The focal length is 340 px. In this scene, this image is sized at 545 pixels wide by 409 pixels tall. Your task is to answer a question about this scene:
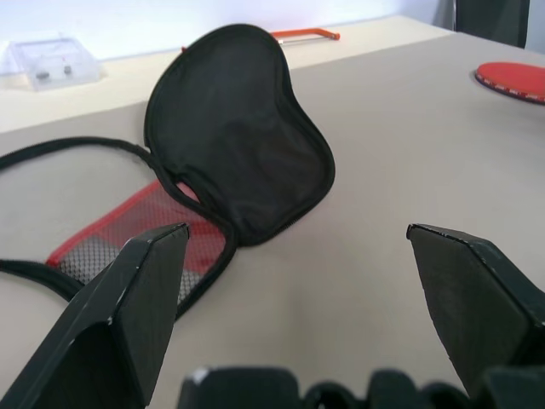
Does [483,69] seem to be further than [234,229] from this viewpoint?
Yes

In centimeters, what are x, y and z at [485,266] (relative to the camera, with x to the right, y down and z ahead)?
(4.4, 1.3, 6.9)

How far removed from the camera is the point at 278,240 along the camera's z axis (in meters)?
0.248

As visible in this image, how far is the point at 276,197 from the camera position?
0.921 ft

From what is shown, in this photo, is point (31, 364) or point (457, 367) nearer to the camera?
point (31, 364)

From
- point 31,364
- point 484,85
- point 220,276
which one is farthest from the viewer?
point 484,85

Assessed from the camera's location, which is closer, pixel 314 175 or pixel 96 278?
pixel 96 278

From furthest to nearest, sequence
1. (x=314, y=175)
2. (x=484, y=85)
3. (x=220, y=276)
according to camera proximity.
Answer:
(x=484, y=85)
(x=314, y=175)
(x=220, y=276)

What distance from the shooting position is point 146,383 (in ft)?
0.227

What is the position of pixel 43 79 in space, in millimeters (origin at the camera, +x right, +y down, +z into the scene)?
(-322, -178, 465)

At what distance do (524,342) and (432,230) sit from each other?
3.7 centimetres

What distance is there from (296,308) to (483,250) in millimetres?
143

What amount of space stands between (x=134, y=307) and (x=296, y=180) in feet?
0.798

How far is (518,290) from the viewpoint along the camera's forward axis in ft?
0.206

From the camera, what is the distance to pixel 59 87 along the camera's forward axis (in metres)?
0.456

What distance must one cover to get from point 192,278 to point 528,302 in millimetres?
188

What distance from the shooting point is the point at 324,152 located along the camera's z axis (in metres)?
0.325

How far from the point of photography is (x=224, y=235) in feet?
0.807

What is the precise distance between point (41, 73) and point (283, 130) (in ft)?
1.245

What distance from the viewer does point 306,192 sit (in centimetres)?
28.9

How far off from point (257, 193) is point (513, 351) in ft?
0.755

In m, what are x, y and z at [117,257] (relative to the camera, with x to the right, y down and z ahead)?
(-0.033, 0.011, 0.071)

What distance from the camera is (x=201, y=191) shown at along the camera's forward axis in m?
0.277
